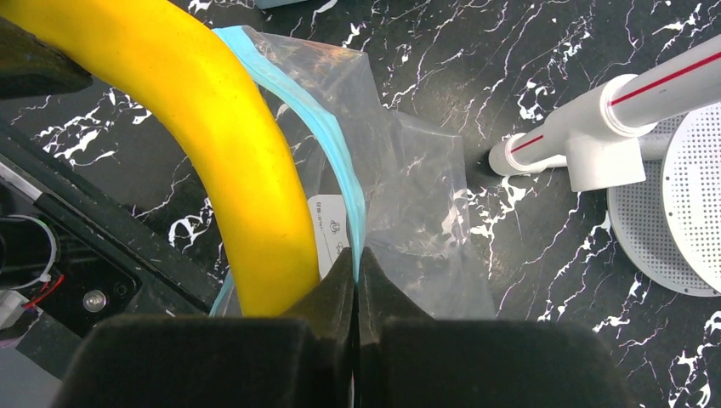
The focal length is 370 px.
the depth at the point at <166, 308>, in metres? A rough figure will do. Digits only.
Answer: 0.35
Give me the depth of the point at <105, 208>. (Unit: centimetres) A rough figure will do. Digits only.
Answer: 35
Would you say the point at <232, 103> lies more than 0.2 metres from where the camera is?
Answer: no
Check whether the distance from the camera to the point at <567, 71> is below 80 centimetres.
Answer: yes
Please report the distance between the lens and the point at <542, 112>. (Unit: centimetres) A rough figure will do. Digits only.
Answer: 37
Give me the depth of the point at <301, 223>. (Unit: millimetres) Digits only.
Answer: 118
